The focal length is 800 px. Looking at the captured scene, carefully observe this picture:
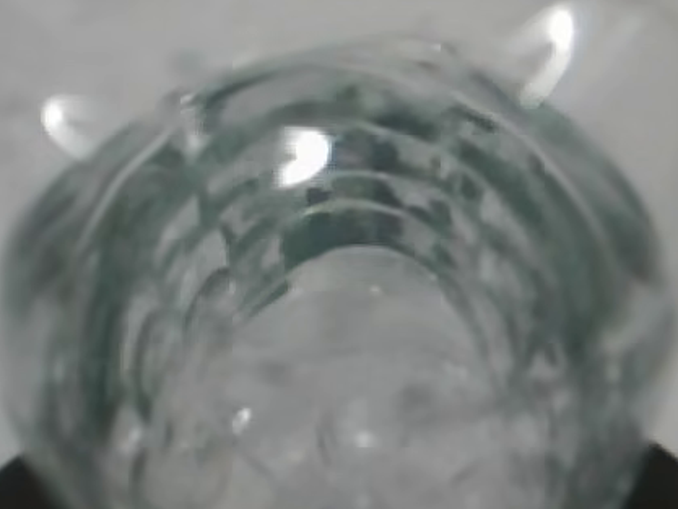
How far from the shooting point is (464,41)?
0.388 m

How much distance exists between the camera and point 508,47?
382 millimetres

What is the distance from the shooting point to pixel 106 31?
1.267ft

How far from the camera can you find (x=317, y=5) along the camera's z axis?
16.18 inches

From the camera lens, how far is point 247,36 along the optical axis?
38.7 centimetres

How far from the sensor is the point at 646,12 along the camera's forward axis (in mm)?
407

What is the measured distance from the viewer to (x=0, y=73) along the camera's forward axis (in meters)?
0.357

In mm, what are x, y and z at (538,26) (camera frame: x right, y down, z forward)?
(102, -116, 398)

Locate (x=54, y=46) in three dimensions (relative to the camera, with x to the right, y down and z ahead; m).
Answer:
(-0.136, -0.099, 0.375)

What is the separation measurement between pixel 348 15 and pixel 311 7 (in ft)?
0.068

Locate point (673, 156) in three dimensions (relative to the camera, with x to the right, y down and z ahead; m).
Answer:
(0.135, -0.039, 0.320)

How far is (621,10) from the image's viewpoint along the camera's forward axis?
0.407 meters

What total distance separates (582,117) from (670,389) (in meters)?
0.141

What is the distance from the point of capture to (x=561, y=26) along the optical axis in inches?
15.64
